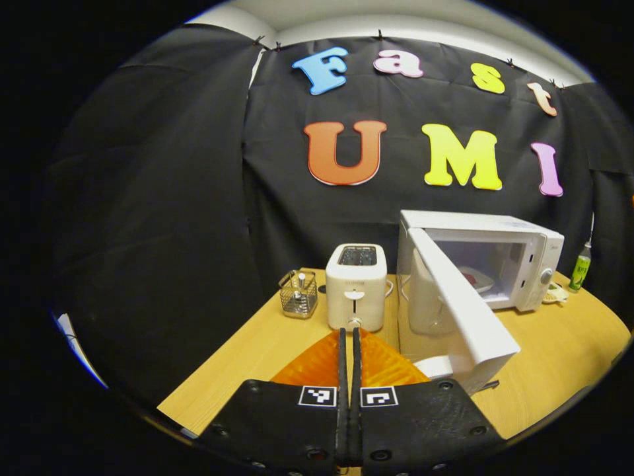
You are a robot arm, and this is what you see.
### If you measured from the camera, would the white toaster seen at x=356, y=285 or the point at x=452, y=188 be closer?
Going with the white toaster seen at x=356, y=285.

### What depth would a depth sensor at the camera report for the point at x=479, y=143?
558 mm, roughly.

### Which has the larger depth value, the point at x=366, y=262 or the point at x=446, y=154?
It's the point at x=446, y=154.

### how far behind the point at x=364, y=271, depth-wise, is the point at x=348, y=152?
330 mm farther.

